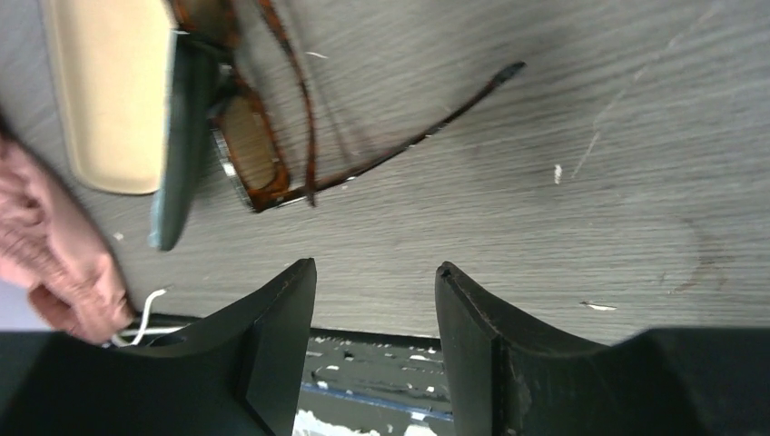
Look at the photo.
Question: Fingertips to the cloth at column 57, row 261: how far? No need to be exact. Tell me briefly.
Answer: Around 43 cm, I'd say.

